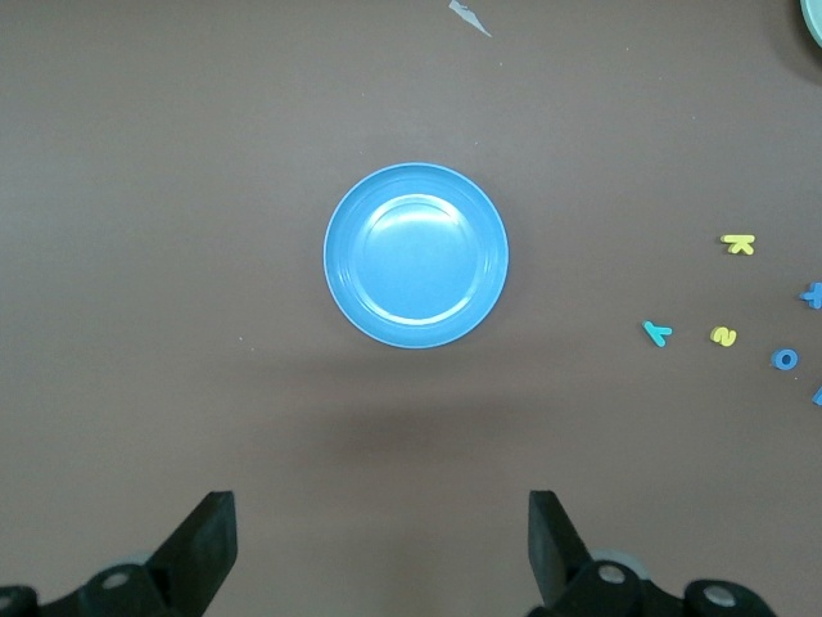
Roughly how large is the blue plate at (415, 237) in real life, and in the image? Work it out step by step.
Actual size ≈ 19.6 cm
Edge pixels: (416, 163), (416, 347)
Apparent size = 347 - 163 = 184 px
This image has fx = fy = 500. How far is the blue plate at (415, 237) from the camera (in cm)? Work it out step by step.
Depth = focal length × actual size / apparent size = 500 × 19.6 / 184 = 53.3 cm
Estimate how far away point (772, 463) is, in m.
0.585
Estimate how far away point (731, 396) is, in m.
0.574
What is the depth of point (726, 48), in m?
0.523
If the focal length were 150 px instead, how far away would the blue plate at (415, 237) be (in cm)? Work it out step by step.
Depth = focal length × actual size / apparent size = 150 × 19.6 / 184 = 16.0 cm
